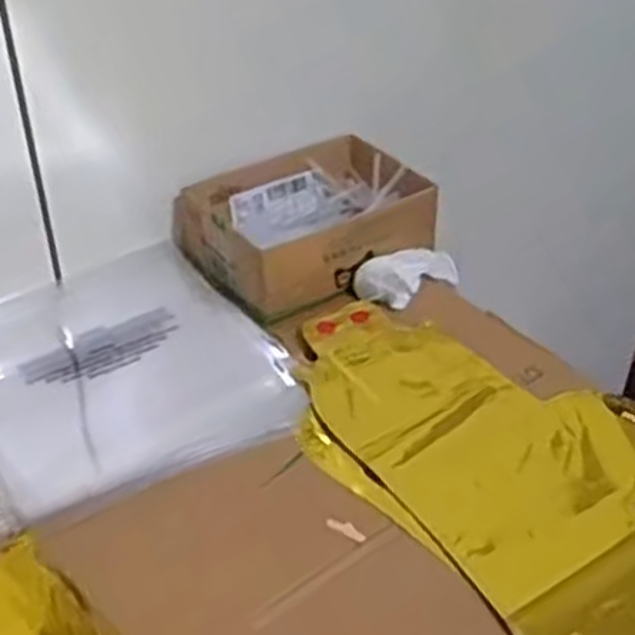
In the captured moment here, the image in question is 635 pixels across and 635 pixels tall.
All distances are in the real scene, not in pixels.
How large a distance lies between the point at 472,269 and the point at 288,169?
2.951 feet

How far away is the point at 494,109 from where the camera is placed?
1.483 meters

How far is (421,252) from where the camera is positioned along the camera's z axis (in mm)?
786

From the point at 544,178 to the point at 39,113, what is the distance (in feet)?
3.366

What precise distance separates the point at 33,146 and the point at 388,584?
0.404 m

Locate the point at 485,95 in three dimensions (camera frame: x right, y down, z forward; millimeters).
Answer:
(282, -372, 1481)

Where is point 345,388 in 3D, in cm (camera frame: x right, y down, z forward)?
(2.1, 5.1, 66.6)

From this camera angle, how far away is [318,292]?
0.745m

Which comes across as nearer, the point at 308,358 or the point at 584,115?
the point at 308,358

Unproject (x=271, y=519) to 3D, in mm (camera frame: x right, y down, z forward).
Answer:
(-27, 123, 565)

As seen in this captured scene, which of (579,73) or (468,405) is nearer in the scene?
(468,405)

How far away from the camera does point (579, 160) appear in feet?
4.745

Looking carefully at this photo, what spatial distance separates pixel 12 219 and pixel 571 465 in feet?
1.467

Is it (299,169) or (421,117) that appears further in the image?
(421,117)

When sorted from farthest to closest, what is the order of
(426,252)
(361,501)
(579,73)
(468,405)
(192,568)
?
(579,73), (426,252), (468,405), (361,501), (192,568)

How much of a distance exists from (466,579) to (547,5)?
40.28 inches

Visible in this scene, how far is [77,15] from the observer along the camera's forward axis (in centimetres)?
65.3

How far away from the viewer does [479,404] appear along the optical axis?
0.651m

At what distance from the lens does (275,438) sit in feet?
2.053

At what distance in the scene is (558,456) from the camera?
0.610 meters

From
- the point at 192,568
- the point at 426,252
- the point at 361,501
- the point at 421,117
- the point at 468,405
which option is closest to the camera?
the point at 192,568

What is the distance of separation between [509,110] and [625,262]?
0.328 meters

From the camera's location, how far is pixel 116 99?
708mm
